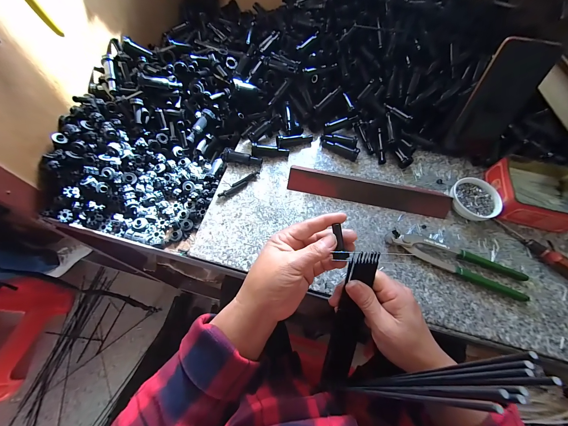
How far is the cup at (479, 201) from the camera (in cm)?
38.6
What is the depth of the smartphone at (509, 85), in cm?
38.0
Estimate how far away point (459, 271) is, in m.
0.342
